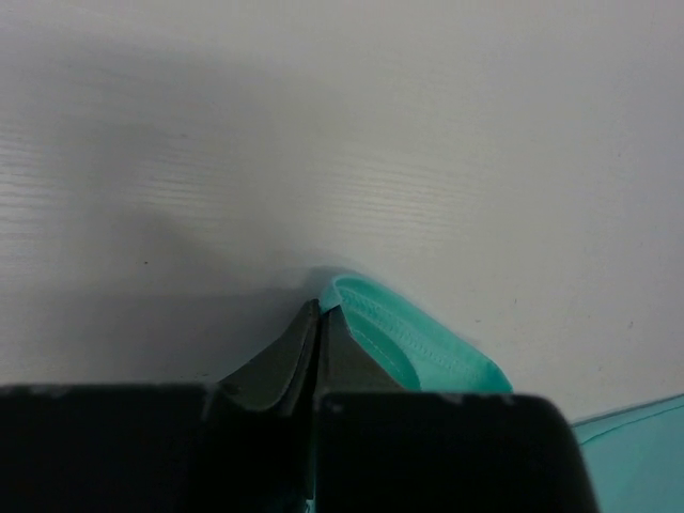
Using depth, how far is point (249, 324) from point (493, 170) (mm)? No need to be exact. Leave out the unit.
123
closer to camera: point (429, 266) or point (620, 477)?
point (429, 266)
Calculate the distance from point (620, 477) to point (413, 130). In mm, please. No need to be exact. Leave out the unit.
318
